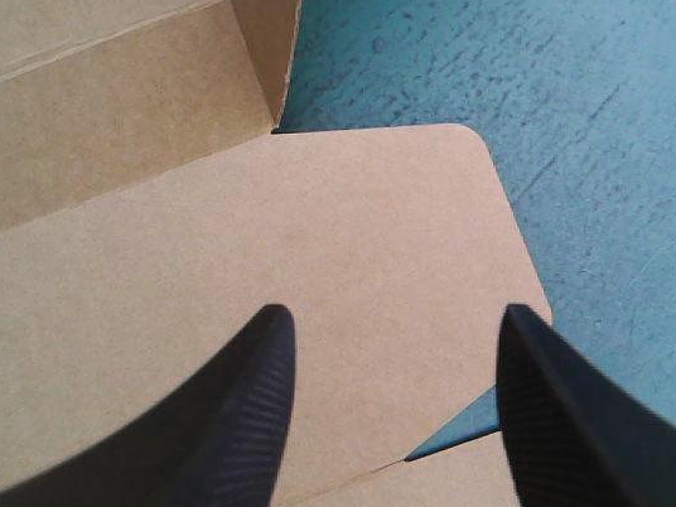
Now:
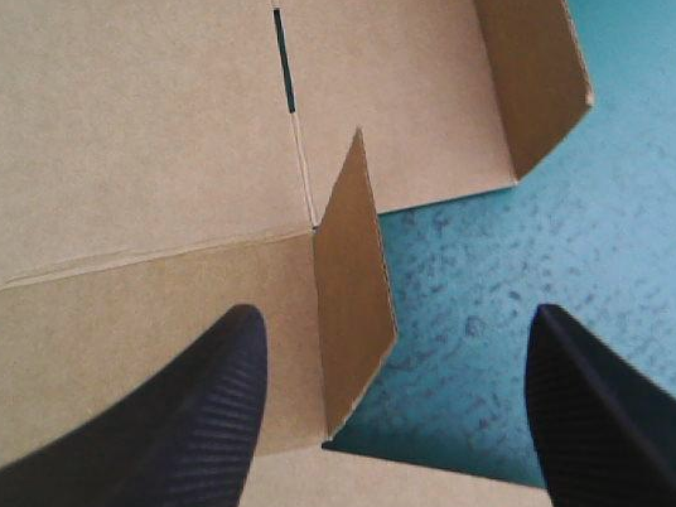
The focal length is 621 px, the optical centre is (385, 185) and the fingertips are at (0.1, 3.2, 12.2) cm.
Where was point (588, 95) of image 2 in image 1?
out of view
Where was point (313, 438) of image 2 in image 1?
[263, 129]
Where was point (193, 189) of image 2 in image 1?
out of view
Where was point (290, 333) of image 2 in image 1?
[228, 69]
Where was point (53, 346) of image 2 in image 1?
[25, 122]
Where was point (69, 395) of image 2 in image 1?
[51, 150]
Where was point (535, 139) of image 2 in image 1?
out of view
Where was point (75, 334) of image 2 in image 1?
[42, 110]
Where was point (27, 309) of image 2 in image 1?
out of view
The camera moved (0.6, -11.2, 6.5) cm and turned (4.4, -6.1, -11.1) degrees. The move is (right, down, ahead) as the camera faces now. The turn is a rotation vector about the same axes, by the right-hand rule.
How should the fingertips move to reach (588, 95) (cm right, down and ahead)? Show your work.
Match in image 1: out of view, so can't triangulate
Depth by eye ≈ 21.5 cm
Right of the camera = (x - centre x) · depth / focal length = (588 - 385) · 21.5 / 621 = 7.0 cm
Down from the camera = (y - centre y) · depth / focal length = (95 - 185) · 21.5 / 621 = -3.1 cm
From the fingertips = (right, down, depth) - fingertips = (7.0, -3.1, 21.5) - (0.1, 3.2, 12.2) = (6.9, -6.3, 9.3) cm
Between the fingers? no
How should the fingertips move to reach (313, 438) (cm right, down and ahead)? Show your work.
Match in image 1: (263, 129)
Lens distortion: small
Corrected for the turn = (263, 129) rotated by (-4.4, 6.1, 11.1) degrees = (339, 161)
Parallax in y = 161 - 438 = -277 px
Pixels from centre = 161 - 185 = -24 px
Depth = (focal length · move down - pixels from centre · move ahead) / parallax = (621 · (-11.2) - (-24) · 6.5) / (-277) = (-6955.2 - (-156)) / (-277) = -6799.2 / (-277) = 24.5 cm
Right of the camera = (x - centre x) · depth / focal length = (313 - 385) · 24.5 / 621 = -2.8 cm
Down from the camera = (y - centre y) · depth / focal length = (438 - 185) · 24.5 / 621 = 10.0 cm
From the fingertips = (right, down, depth) - fingertips = (-2.8, 10.0, 24.5) - (0.1, 3.2, 12.2) = (-2.9, 6.8, 12.3) cm
Between the fingers? no
